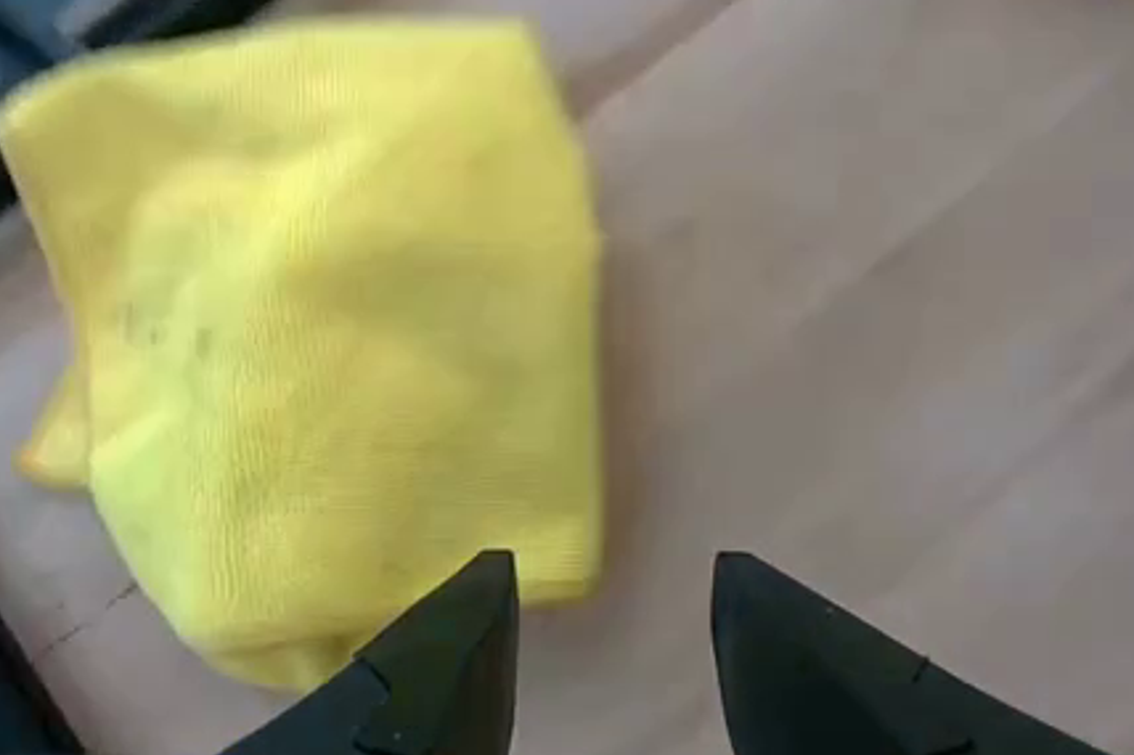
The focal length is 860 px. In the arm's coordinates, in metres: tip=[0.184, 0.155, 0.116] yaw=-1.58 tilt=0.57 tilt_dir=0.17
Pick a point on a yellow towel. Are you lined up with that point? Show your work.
Yellow towel: pixel (303, 186)
Where the gripper would land: (640, 617)
Offset right in the picture ~ -0.080 m
Offset up in the picture ~ 0.105 m
Picture right, in the arm's axes = (cos(yaw), sin(yaw)) = (cos(-1.58), sin(-1.58)) = (-0.009, -1.000)
Picture up, in the arm's axes = (-sin(yaw), cos(yaw)) = (1.000, -0.009)
Move = offset right * picture right + offset up * picture up = -0.080 * (-0.009, -1.000) + 0.105 * (1.000, -0.009) = (0.106, 0.079) m
Target = tip + move = (0.184, 0.155) + (0.106, 0.079) = (0.290, 0.234) m
Length of the move = sqrt(0.106**2 + 0.079**2) = 0.132 m
Lined up (within 0.02 m)? 0.132 >= 0.02, so no
